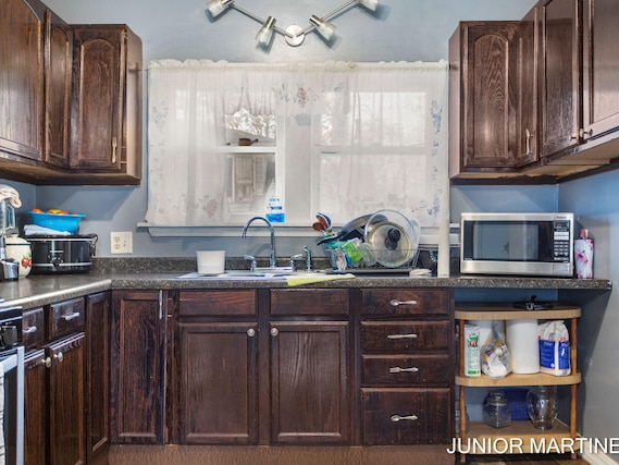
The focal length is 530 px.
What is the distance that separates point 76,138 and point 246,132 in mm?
824

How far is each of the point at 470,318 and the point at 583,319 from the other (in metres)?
0.62

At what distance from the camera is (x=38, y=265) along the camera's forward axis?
2.51m

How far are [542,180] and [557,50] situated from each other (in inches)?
32.5

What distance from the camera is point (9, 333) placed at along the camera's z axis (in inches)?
55.6

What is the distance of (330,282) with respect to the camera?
2225 mm

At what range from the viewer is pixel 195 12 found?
9.31 ft

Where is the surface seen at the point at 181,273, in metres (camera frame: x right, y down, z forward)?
(-0.64, 0.21, 2.68)

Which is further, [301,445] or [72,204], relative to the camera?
[72,204]

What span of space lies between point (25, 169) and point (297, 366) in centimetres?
152

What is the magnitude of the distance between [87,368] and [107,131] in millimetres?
1134

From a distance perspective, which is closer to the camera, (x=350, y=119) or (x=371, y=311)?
(x=371, y=311)

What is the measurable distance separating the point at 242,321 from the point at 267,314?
0.36ft

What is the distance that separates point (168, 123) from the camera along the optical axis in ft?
9.08

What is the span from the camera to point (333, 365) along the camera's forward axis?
2219 millimetres

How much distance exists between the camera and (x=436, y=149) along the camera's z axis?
2.77m

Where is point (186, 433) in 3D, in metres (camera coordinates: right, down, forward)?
(-0.51, 0.84, 2.21)

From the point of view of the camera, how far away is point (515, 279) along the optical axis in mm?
2298

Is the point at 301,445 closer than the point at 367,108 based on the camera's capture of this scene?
Yes

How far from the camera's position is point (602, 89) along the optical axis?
1797mm

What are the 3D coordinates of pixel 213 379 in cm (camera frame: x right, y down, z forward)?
(-40, 61, 221)
